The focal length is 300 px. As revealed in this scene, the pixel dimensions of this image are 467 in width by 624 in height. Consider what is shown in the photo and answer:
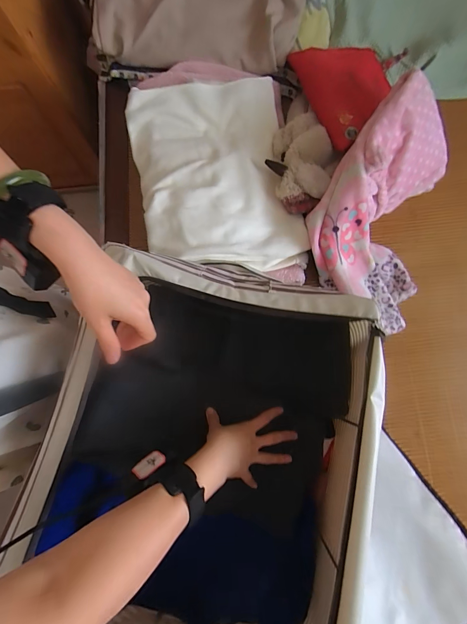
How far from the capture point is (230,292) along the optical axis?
0.424m

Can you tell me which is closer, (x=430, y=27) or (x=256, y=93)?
(x=256, y=93)

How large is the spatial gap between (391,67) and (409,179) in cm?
41.3

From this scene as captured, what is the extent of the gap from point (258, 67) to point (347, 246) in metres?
0.557

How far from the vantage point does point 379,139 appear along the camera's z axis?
602mm

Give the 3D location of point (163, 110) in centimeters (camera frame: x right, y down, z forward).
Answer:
(-16.3, -46.7, 70.3)

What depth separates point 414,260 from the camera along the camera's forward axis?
0.778 meters

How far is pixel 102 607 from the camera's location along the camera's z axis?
22.9 centimetres

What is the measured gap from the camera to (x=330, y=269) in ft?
2.238

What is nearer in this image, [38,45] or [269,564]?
[269,564]

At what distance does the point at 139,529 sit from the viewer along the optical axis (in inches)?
10.80

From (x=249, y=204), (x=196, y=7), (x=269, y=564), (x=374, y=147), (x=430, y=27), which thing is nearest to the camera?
(x=269, y=564)

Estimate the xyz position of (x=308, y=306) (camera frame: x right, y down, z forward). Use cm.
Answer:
(10.1, -0.7, 40.5)

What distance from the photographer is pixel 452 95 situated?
2.948 ft

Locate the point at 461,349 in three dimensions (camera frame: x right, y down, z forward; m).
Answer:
(0.541, 0.090, 0.717)

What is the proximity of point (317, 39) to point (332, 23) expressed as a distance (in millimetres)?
61

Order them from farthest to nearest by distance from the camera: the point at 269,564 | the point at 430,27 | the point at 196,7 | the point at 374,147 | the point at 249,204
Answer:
1. the point at 430,27
2. the point at 196,7
3. the point at 249,204
4. the point at 374,147
5. the point at 269,564

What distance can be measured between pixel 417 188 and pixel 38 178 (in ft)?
2.766

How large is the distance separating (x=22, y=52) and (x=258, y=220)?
2.461ft

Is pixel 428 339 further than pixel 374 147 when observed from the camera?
Yes

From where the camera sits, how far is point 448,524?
1.571 ft

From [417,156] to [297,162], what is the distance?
0.276 metres

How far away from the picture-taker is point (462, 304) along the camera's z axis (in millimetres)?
746
